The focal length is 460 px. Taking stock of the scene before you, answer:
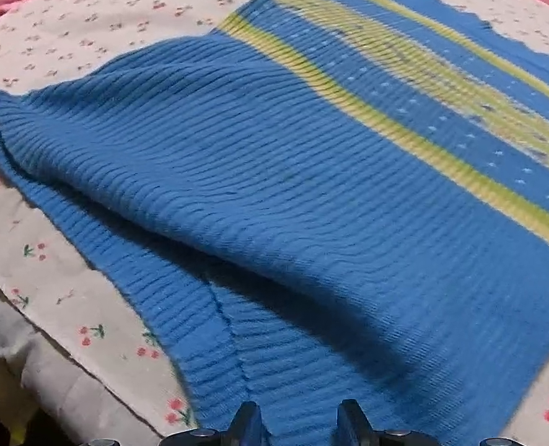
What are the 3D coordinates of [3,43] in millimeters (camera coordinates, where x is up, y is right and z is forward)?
(204, -288, 408)

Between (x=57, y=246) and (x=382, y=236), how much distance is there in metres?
0.174

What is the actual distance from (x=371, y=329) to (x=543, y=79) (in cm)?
31.8

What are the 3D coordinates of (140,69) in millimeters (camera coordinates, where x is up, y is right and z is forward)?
(110, -93, 304)

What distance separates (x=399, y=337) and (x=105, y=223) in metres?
0.161

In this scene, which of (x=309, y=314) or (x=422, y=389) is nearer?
(x=422, y=389)

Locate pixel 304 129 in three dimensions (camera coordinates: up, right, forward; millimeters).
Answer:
(59, 18, 287)

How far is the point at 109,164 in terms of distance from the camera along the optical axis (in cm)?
24.9

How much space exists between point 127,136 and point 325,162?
12.3 centimetres

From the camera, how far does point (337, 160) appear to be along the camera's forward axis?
26.9cm

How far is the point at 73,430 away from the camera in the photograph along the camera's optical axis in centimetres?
18.2

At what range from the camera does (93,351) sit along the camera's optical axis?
0.643 ft

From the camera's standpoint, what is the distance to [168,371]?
18.7 centimetres

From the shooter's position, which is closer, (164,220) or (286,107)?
(164,220)

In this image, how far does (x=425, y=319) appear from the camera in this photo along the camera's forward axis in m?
0.200

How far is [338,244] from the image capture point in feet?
0.732

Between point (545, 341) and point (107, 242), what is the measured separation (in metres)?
0.227

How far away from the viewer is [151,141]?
0.275 m

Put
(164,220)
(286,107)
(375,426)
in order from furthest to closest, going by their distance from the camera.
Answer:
1. (286,107)
2. (164,220)
3. (375,426)

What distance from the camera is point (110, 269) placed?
219 mm

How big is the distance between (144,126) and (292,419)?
0.663 ft

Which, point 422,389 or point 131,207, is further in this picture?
point 131,207

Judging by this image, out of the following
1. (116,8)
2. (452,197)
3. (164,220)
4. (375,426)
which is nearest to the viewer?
(375,426)
